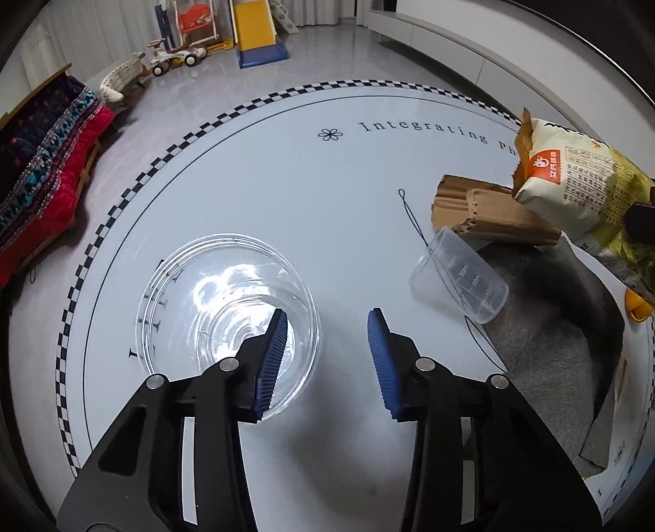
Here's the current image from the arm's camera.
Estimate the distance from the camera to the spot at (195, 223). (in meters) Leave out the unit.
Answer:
0.181
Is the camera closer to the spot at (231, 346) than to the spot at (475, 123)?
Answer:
Yes
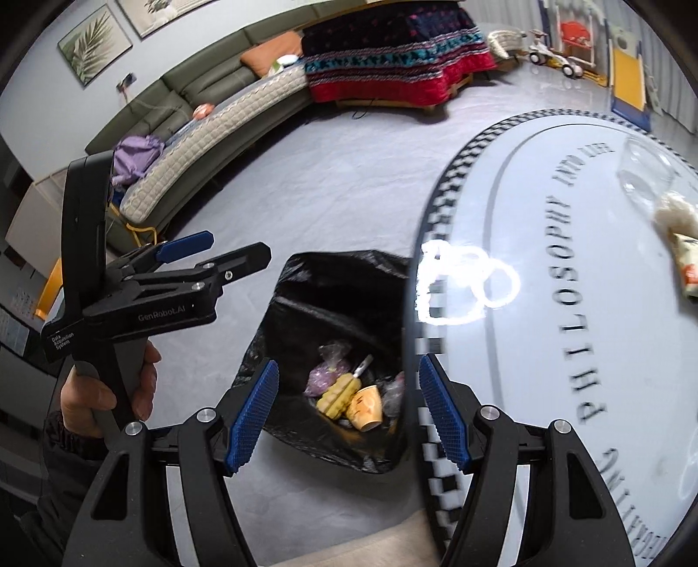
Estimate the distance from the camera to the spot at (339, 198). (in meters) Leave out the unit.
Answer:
0.977
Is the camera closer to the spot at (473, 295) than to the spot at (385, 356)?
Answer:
Yes
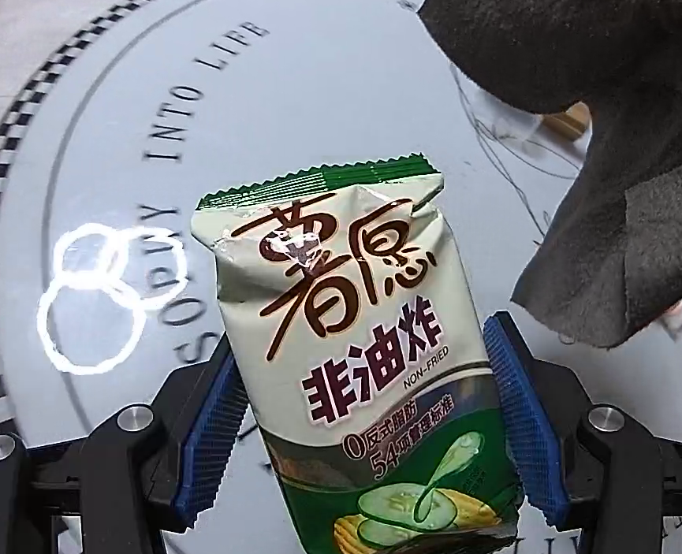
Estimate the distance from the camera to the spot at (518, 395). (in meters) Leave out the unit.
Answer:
0.088
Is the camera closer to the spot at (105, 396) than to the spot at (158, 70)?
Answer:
Yes
